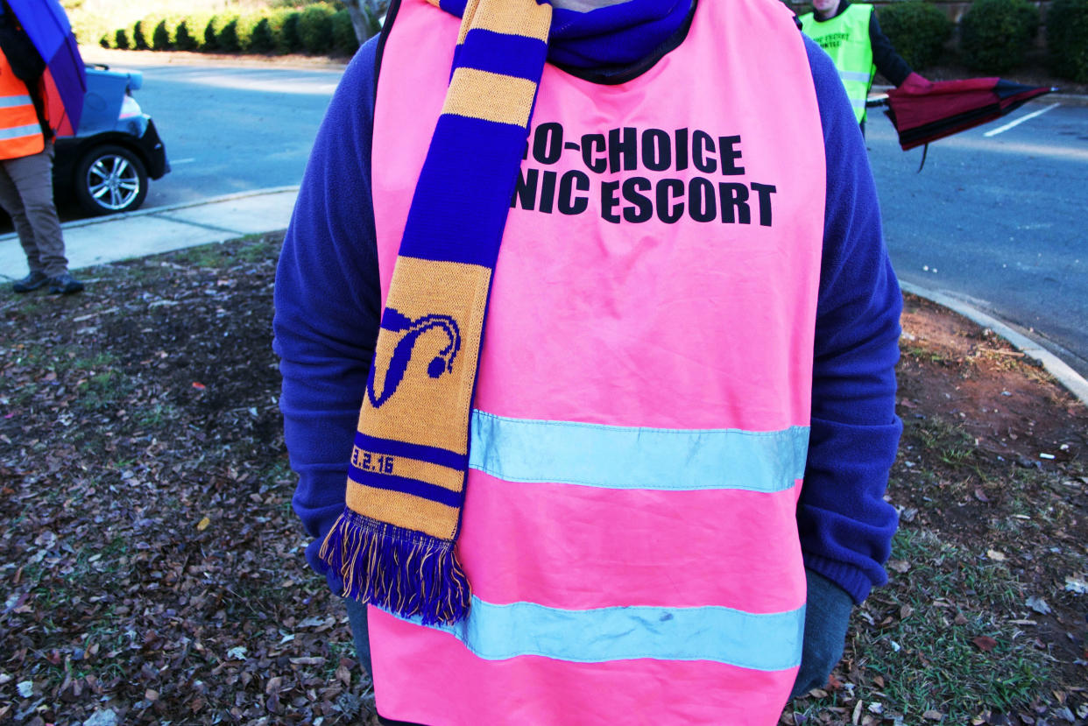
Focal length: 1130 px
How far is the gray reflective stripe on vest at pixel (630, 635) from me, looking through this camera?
41.9 inches.
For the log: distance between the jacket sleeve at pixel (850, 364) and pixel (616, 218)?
10.8 inches.
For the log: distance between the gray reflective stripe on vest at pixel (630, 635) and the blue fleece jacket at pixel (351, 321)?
15.9 inches.
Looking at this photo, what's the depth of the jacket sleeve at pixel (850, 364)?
43.0 inches.
